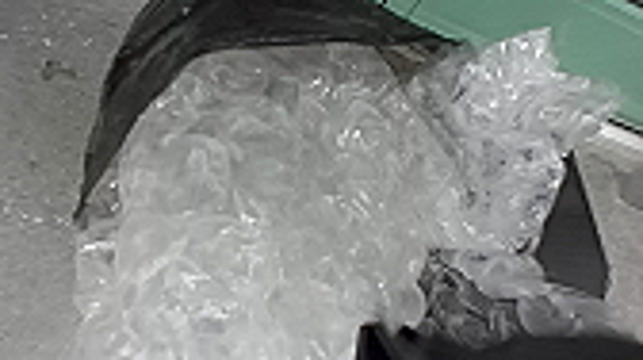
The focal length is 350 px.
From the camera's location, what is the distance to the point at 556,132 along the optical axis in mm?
182

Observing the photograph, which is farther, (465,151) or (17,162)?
(17,162)

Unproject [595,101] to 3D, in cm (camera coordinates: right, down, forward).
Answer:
(14.0, -4.0, 17.7)

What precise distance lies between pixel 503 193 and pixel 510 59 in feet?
0.236

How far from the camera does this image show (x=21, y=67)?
0.514 metres

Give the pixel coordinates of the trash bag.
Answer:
(258,193)

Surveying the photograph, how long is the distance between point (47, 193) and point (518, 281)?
1.845ft

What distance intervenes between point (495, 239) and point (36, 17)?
675 mm

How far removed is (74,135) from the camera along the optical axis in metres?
0.519

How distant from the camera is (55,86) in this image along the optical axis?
1.722 ft

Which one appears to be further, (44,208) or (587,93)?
(44,208)

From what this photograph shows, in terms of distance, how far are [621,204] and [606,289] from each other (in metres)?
0.642

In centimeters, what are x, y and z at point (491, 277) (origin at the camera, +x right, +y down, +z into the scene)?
(9.2, 5.2, 18.6)

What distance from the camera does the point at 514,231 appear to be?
0.628ft

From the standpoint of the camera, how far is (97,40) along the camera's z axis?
0.575 meters

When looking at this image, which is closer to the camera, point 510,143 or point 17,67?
point 510,143

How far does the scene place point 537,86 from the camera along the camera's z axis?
18.4 centimetres

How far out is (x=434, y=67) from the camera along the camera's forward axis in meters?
0.197
